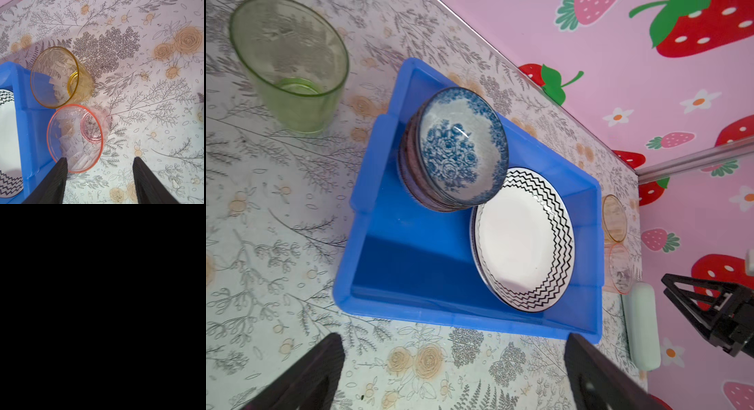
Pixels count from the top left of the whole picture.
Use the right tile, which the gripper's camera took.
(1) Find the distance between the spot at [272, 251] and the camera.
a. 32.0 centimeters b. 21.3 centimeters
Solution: b.
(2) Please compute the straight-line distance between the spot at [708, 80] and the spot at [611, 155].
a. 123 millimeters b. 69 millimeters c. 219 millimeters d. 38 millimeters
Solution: c.
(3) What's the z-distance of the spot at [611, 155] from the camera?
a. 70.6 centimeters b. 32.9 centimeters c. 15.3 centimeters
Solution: a.
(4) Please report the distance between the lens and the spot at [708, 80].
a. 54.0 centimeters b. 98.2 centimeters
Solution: a.
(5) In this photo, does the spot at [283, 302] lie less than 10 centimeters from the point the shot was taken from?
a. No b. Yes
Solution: a.
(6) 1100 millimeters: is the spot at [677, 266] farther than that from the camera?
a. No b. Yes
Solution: a.
